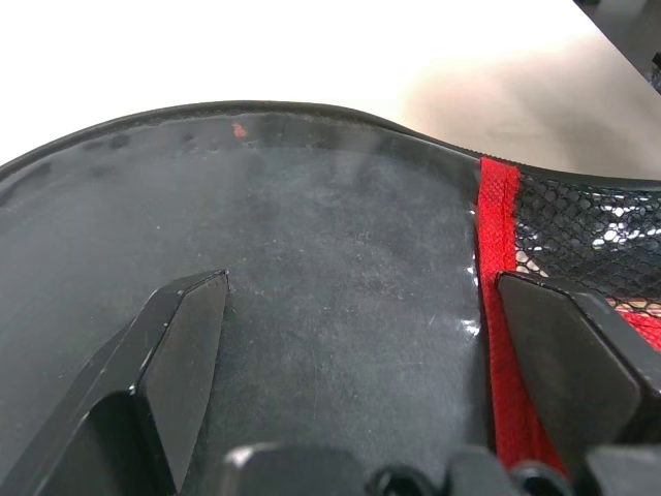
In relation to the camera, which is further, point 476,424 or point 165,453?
point 476,424

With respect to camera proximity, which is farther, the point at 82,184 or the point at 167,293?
the point at 82,184

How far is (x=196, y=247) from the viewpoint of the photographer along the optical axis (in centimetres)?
11.6

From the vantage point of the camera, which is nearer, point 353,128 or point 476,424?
point 476,424

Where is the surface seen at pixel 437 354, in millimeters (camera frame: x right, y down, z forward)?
(26, 25, 98)

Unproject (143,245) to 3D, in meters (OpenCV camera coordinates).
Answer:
(-0.053, -0.002, 0.115)

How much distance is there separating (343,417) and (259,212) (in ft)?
0.207

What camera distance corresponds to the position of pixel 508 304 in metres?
0.097

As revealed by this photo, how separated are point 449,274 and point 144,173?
9.9 cm

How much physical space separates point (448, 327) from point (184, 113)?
111 mm

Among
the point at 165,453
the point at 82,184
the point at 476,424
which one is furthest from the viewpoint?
the point at 82,184

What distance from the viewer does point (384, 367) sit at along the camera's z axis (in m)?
0.097

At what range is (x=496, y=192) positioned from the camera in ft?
0.389

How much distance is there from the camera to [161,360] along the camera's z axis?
0.211 ft

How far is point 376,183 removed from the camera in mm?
127

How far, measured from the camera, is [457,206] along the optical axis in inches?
4.72

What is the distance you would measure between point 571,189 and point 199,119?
11.9 centimetres

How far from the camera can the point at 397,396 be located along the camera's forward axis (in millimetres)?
93

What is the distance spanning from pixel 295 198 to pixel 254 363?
0.052m

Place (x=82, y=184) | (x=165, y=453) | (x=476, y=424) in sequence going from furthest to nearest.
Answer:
(x=82, y=184) > (x=476, y=424) > (x=165, y=453)

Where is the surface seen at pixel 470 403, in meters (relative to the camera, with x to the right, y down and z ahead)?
(0.032, 0.035, 0.093)

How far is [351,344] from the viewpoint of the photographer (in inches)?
3.94

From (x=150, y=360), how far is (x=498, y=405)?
0.073 meters
